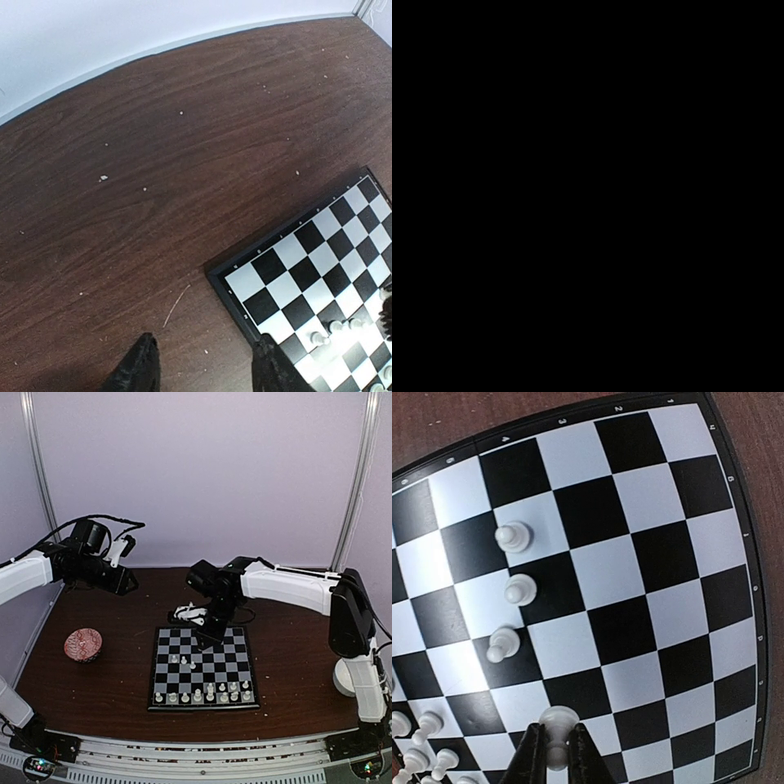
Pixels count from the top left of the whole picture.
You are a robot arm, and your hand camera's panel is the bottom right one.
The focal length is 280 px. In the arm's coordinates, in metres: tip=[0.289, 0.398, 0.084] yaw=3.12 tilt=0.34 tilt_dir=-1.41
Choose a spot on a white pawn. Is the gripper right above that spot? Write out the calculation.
White pawn: at (557, 718)
Spot straight below the gripper: (557, 734)
Offset right in the image ≈ 0.000 m
Offset up in the image ≈ 0.006 m
Image right, in the arm's axes = (cos(yaw), sin(yaw)) = (cos(3.12), sin(3.12)) = (-1.000, 0.022)
Image up, in the arm's axes = (-sin(yaw), cos(yaw)) = (-0.022, -1.000)
Move = offset right * image right + offset up * image up = 0.000 * (-1.000, 0.022) + 0.006 * (-0.022, -1.000) = (0.000, -0.006) m
New position = tip + move = (0.289, 0.398) + (0.000, -0.006) = (0.289, 0.392) m
Length of the move = sqrt(0.000^2 + (-0.006)^2) = 0.006 m
Lined up (within 0.02 m)? 0.006 < 0.02, so yes
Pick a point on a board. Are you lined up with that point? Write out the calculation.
Board: at (631, 555)
Spot straight below the gripper: (557, 734)
Offset right in the image ≈ 0.035 m
Offset up in the image ≈ 0.065 m
Image right, in the arm's axes = (cos(yaw), sin(yaw)) = (cos(3.12), sin(3.12)) = (-1.000, 0.022)
Image up, in the arm's axes = (-sin(yaw), cos(yaw)) = (-0.022, -1.000)
Move = offset right * image right + offset up * image up = 0.035 * (-1.000, 0.022) + 0.065 * (-0.022, -1.000) = (-0.036, -0.064) m
New position = tip + move = (0.289, 0.398) + (-0.036, -0.064) = (0.253, 0.334) m
Length of the move = sqrt((-0.036)^2 + (-0.064)^2) = 0.073 m
Lined up (within 0.02 m)? 0.073 >= 0.02, so no
